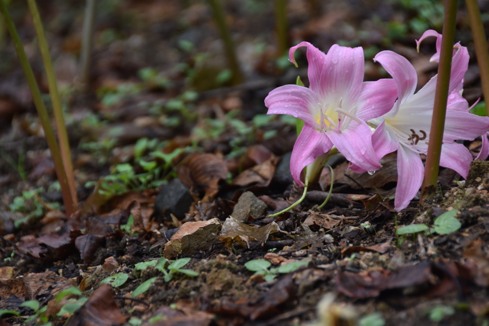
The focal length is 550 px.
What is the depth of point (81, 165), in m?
0.65
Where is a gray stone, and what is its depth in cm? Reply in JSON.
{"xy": [172, 201], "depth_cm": 47.2}
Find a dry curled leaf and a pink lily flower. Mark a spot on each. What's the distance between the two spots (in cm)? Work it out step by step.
Dry curled leaf: pixel (245, 232), depth ≈ 37.4 cm
Pink lily flower: pixel (333, 107), depth ≈ 37.3 cm
Gap across the image ≈ 10.3 cm
Depth gap = 37.4 - 37.3 = 0.1 cm
Straight-line distance = sqrt(gap across the image^2 + depth gap^2) = sqrt(10.3^2 + 0.1^2) = 10.3 cm
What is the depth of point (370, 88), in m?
0.36
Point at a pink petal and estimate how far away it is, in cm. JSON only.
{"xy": [408, 177], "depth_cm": 34.9}
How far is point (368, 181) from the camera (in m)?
0.42
